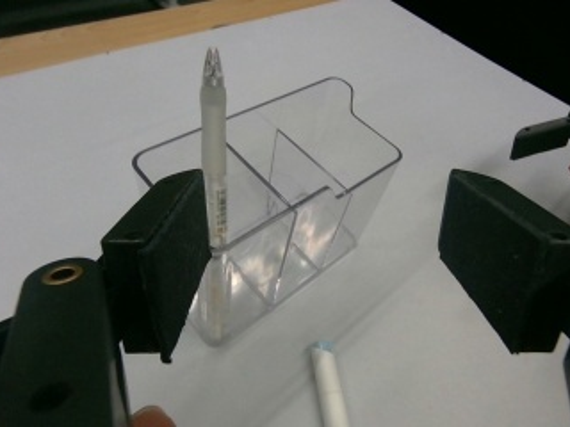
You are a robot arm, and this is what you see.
depth of the pen seen at (214, 178): 7in.
estimated depth of point (268, 319): 9in.
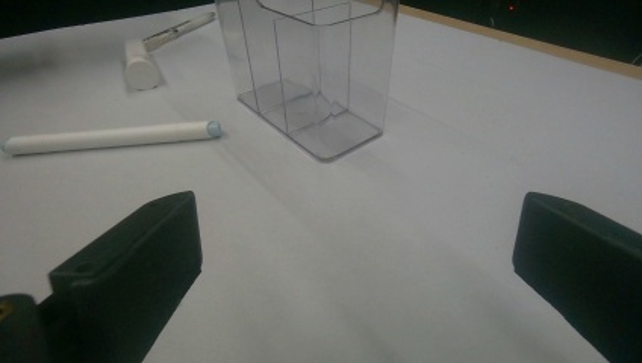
depth of the marker seen at (105, 138): 9in.
estimated depth of the container seen at (318, 68): 7in.
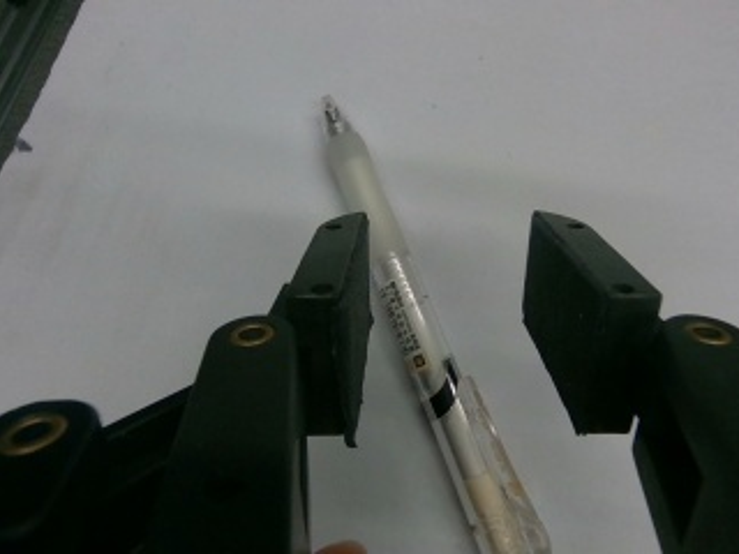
depth of point (511, 72): 7in.
estimated depth of the white table seen at (675, 105): 7in.
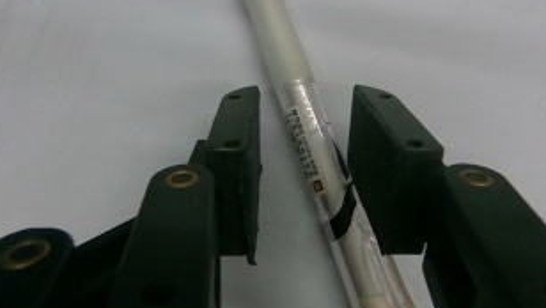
depth of point (132, 23): 5in.
estimated depth of point (334, 36): 5in.
